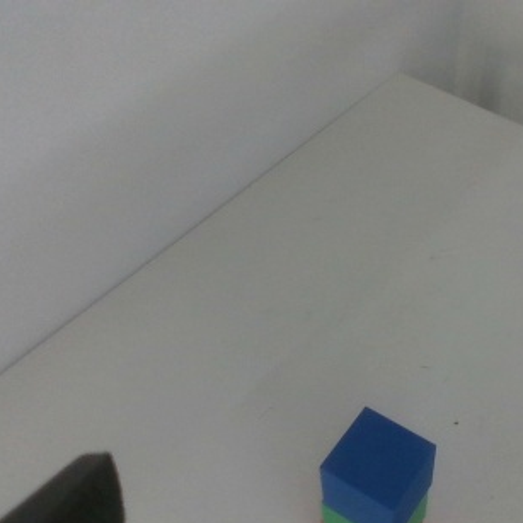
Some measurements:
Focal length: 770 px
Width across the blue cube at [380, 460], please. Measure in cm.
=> The blue cube at [380, 460] is roughly 6.1 centimeters across.
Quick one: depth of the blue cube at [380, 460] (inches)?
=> From the lens, the blue cube at [380, 460] is about 17.9 inches away.
